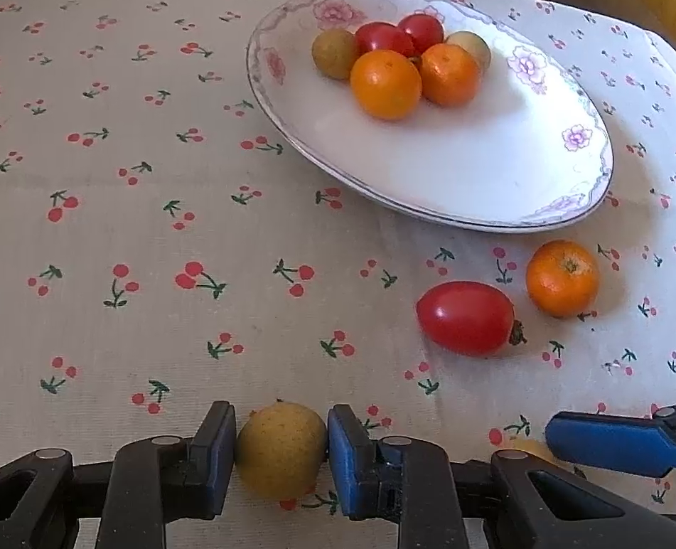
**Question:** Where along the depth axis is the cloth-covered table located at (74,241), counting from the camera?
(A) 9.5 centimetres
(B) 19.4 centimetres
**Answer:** (B)

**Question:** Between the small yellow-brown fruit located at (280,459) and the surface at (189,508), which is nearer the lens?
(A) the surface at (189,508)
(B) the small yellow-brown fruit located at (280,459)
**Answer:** (A)

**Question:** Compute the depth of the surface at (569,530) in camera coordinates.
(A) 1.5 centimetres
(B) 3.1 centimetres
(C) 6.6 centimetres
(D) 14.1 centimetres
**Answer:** (C)

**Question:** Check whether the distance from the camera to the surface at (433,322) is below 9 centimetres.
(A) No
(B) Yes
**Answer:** (A)

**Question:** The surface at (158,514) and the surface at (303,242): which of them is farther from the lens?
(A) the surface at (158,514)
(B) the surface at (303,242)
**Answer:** (B)

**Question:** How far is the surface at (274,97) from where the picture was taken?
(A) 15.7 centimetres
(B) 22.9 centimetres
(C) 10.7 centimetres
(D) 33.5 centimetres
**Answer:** (B)

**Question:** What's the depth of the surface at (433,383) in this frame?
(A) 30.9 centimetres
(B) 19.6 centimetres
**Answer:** (B)

